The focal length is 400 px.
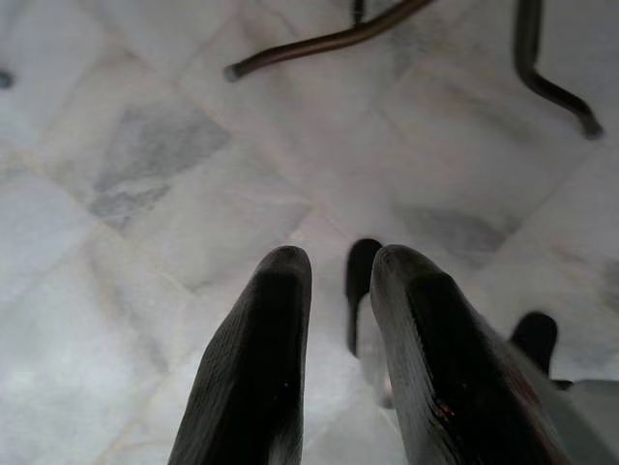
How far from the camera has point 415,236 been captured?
2.212 feet

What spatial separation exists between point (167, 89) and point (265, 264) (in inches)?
27.18

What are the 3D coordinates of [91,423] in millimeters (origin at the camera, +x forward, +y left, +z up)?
(658, 374, -318)

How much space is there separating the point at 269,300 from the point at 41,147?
776mm

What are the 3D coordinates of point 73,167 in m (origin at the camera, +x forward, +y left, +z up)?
(0.668, 0.413, 0.115)

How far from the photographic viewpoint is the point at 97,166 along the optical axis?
0.669 meters

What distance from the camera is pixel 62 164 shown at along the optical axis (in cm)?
66.9

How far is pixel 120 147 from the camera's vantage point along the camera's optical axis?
2.198 ft

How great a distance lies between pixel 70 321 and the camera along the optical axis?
0.662 m

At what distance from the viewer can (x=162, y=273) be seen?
2.180ft

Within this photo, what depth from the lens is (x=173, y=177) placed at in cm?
66.8

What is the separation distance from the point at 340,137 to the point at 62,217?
1.625ft

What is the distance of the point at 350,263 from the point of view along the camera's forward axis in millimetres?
668

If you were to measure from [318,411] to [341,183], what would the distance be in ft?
1.267

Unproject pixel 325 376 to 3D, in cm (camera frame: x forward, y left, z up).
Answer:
(66.2, -2.0, -23.9)

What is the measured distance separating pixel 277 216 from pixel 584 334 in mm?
565

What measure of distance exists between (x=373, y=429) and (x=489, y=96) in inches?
25.07

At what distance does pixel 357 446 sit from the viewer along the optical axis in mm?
661
